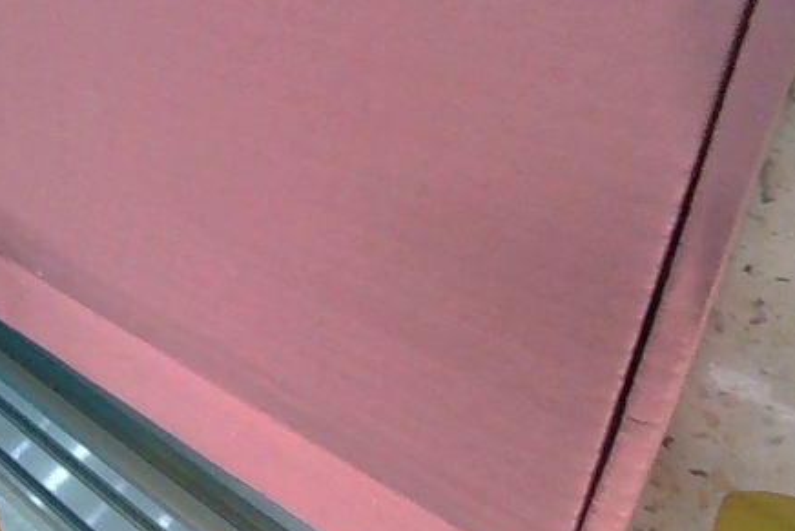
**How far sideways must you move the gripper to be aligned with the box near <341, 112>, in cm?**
Left 0.2 cm.

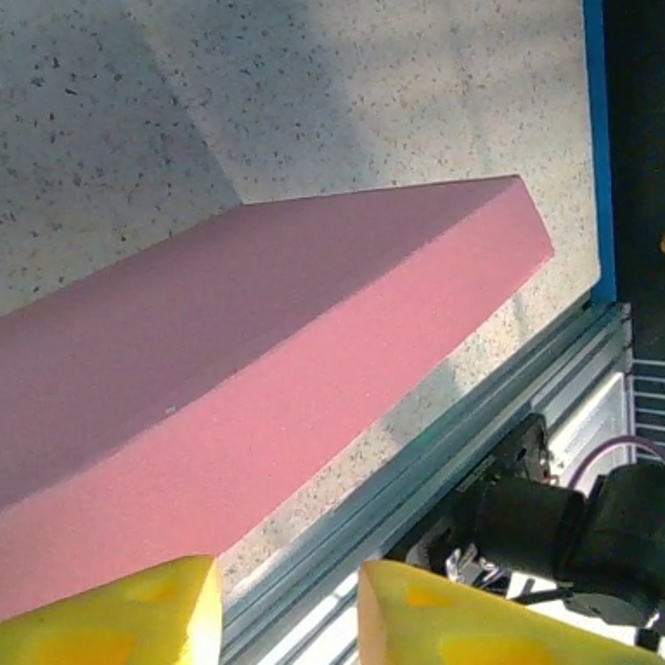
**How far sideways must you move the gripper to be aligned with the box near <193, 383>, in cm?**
Left 1.9 cm.

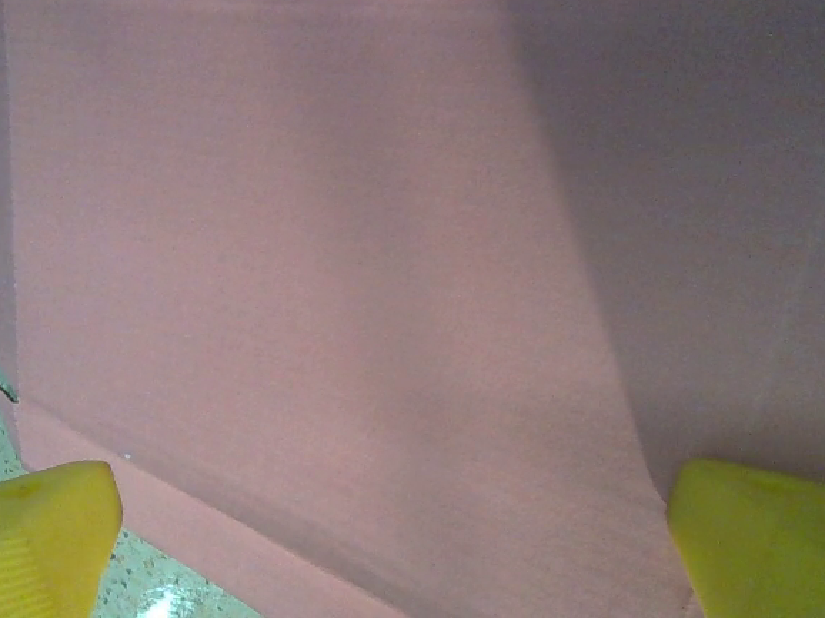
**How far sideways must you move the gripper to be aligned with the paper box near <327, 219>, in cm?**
Left 1.4 cm.

